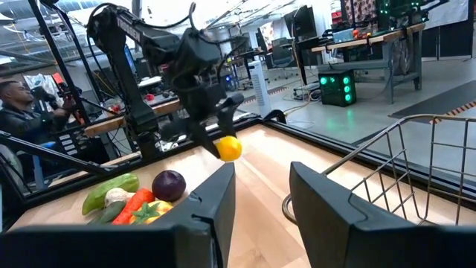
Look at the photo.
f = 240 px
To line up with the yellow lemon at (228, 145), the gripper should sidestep left.
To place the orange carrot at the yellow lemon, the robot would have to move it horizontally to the right in the image.
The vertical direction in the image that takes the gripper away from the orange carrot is up.
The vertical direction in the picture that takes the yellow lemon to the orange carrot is down.
